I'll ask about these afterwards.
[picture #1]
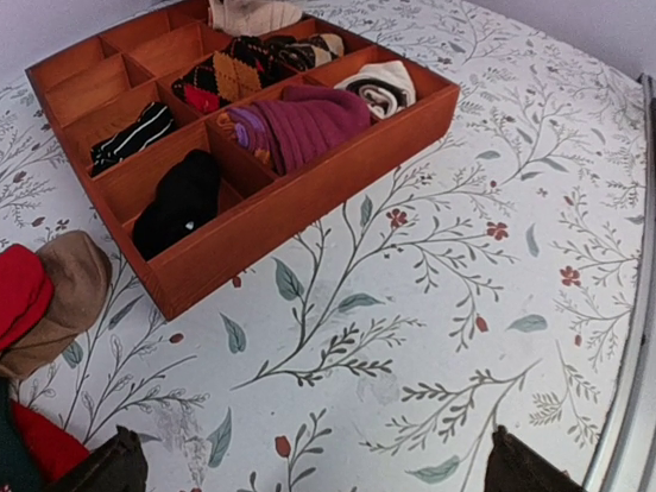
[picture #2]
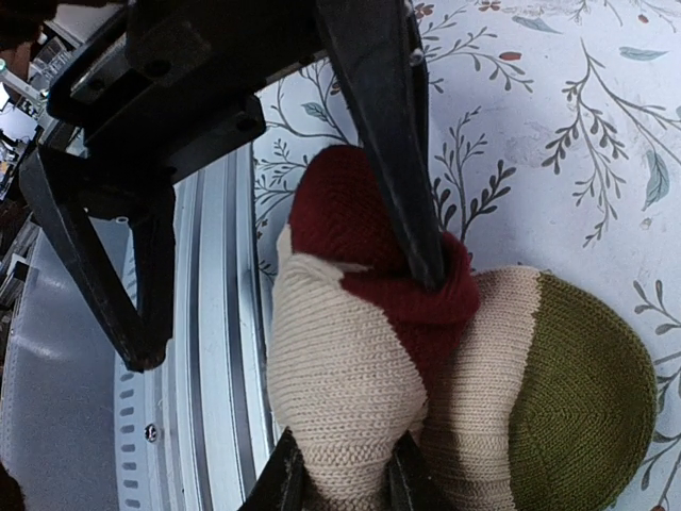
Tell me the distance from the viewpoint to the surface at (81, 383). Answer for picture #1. 7.5 in
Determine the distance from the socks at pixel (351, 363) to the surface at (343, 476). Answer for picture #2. 1.0 in
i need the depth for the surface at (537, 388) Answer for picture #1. 8.0 in
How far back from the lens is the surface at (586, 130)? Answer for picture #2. 4.5 in
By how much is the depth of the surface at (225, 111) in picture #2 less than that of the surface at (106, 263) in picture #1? 4.5 in
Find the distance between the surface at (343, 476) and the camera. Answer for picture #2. 2.6 in
